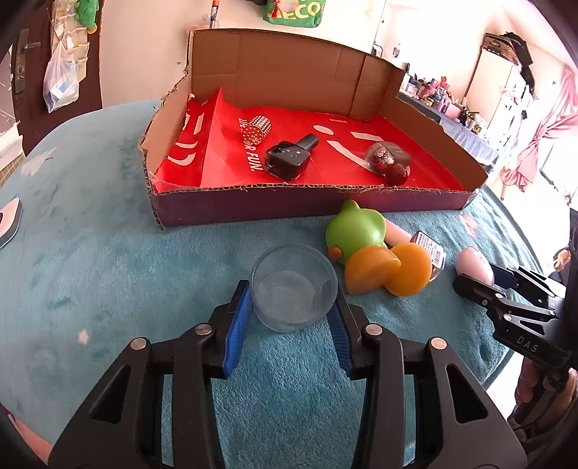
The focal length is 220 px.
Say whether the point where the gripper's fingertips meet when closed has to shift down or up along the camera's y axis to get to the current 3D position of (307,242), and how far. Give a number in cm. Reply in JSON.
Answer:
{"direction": "up", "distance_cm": 2.6}

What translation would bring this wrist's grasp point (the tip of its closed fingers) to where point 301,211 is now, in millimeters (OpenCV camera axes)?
(10, -48, 31)

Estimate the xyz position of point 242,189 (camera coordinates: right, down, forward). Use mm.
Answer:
(-24, -23, 121)

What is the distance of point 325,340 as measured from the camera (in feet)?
0.363

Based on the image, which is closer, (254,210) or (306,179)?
(254,210)

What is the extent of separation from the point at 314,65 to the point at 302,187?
28.7 centimetres

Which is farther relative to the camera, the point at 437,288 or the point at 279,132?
the point at 279,132

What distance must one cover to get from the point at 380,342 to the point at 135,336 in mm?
117

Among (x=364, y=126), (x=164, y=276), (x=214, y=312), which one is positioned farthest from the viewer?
(x=364, y=126)

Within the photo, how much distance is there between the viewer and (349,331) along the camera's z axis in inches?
3.02

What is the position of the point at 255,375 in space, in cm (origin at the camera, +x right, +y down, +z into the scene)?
(-1.5, 7.1, 9.1)

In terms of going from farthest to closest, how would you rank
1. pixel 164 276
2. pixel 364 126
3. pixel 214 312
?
pixel 364 126, pixel 164 276, pixel 214 312

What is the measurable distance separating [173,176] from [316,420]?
19.0 centimetres

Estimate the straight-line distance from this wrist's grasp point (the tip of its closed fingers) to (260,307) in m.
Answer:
0.029

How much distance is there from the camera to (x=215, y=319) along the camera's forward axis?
8.5 centimetres

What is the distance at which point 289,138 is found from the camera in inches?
10.02

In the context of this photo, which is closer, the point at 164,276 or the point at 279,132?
the point at 164,276

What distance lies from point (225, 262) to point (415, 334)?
0.133 meters

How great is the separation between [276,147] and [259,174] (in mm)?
31

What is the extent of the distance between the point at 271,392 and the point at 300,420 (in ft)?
0.069

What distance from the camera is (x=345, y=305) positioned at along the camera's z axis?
92 mm

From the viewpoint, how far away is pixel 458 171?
23.5 cm

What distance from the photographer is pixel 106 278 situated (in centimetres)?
10.4

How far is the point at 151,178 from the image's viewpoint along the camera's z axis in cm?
10.8

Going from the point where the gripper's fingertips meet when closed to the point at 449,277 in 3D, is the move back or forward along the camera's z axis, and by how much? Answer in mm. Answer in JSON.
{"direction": "forward", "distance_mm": 27}

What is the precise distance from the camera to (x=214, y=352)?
0.069 meters

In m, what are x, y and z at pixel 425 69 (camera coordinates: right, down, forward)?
(1.144, -1.336, 1.205)
